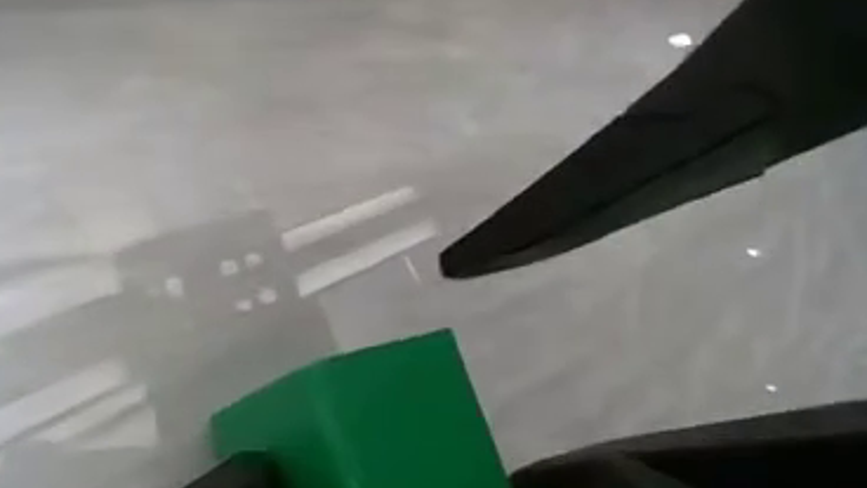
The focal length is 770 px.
Prompt: Side offset from my fingertips to the small green cube?
Response: 0.3 inches to the left

Prompt: How far up or down in the gripper frame must the TCP shift to be aligned with the small green cube?
Response: 0.3 inches up

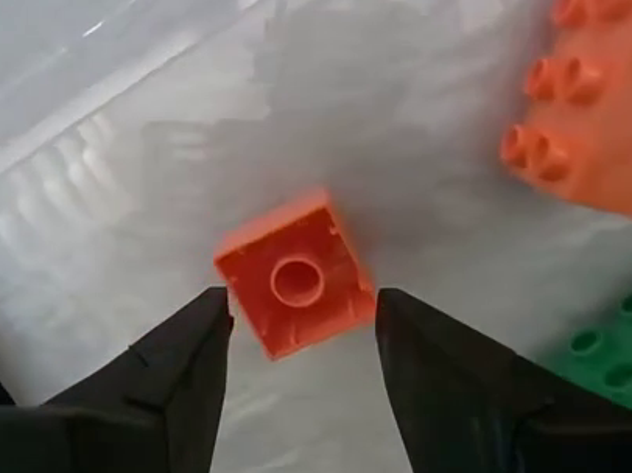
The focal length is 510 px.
Prompt: Side offset from my fingertips to the small orange-red square block at column 294, row 274?
Response: 0.1 inches to the right

Prompt: How far up or down in the gripper frame must the TCP shift to be aligned with the long orange block at column 628, row 84?
a: 1.9 inches up b: 1.9 inches down
Response: a

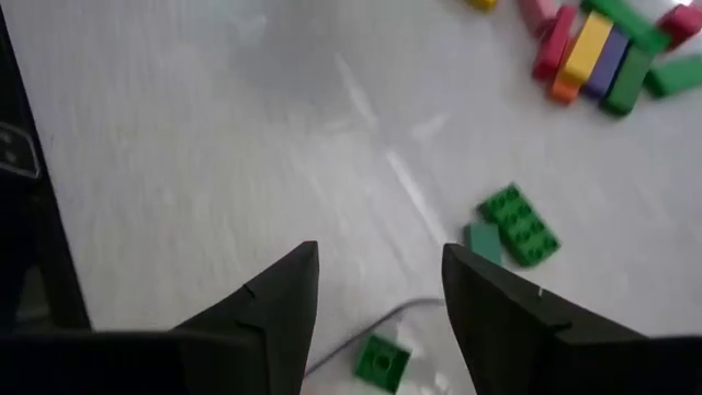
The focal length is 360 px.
Prompt: How far up or down in the gripper frame must the TCP shift to be aligned with the small green block at column 382, row 359?
a: 5.5 inches down b: 5.5 inches up
Response: a

